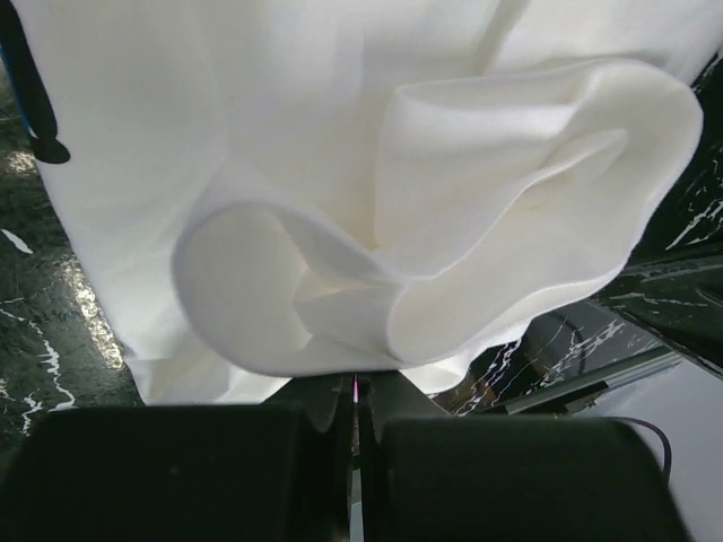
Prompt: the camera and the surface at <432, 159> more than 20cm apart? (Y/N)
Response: N

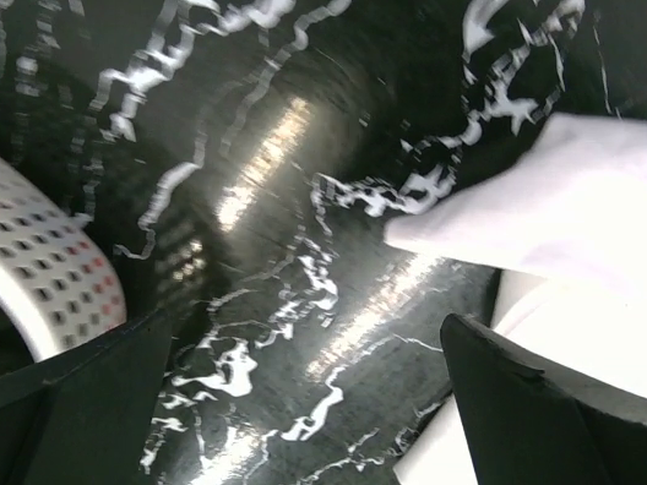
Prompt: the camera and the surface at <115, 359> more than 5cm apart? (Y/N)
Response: Y

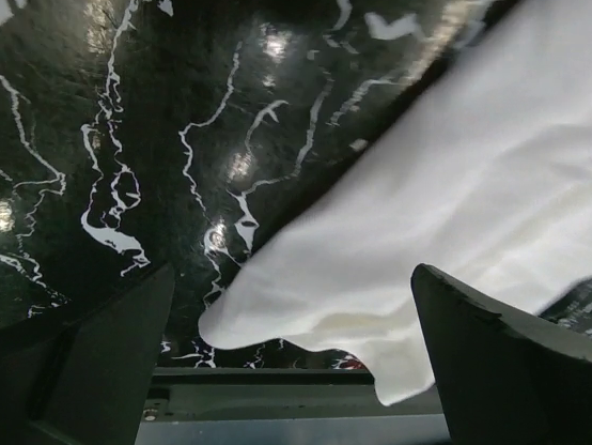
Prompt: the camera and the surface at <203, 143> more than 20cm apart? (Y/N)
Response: N

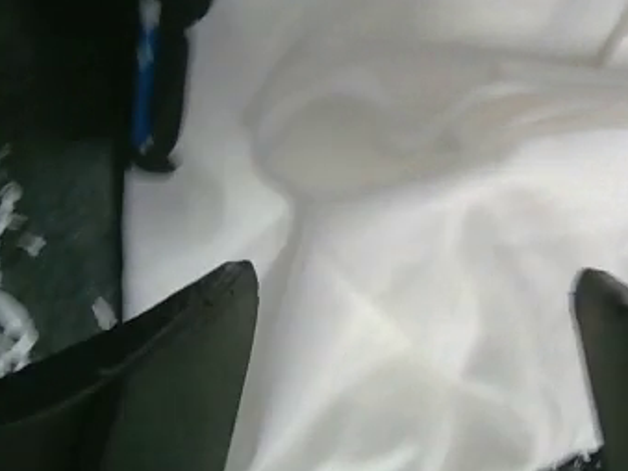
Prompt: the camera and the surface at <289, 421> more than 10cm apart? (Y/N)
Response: Y

